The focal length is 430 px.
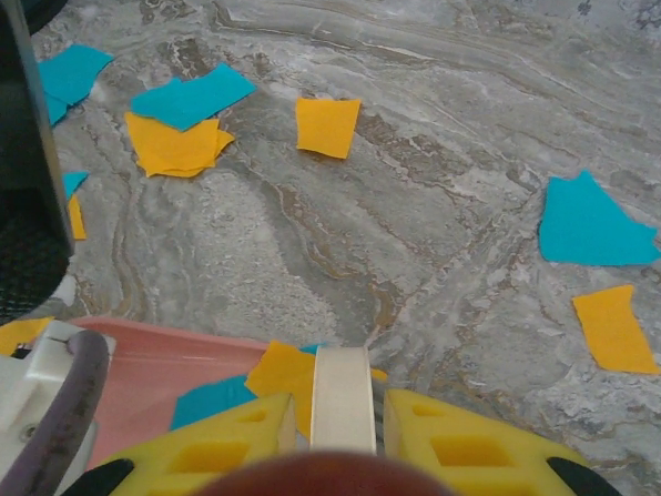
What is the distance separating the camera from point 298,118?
34.2cm

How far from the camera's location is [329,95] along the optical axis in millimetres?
355

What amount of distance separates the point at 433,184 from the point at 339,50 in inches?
6.42

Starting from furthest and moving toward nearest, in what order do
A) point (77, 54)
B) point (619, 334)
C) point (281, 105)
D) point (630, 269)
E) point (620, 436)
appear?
point (77, 54)
point (281, 105)
point (630, 269)
point (619, 334)
point (620, 436)

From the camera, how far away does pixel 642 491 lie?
0.714 ft

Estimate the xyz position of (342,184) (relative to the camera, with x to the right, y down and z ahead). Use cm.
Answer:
(0.8, -4.5, 31.1)

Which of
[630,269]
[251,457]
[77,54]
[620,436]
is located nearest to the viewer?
[251,457]

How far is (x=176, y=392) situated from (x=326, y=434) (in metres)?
0.176

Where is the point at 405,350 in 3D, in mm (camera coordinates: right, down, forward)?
(44, 59, 252)

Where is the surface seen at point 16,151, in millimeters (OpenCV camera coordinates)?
(-46, -14, 64)

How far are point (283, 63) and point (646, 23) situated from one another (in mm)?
337

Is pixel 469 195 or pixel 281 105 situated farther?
pixel 281 105

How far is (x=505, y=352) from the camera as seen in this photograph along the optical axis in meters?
0.252

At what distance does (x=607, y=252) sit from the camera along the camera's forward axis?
0.284m

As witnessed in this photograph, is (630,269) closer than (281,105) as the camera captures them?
Yes

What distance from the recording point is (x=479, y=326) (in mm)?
260

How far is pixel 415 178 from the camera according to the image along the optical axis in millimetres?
315

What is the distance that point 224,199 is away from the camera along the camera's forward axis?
11.89 inches

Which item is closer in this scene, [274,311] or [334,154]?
[274,311]

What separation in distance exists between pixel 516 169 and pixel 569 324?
0.121 metres

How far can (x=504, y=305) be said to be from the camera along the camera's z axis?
0.266 m

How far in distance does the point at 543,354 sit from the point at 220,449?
0.232 meters

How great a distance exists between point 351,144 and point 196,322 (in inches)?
6.73
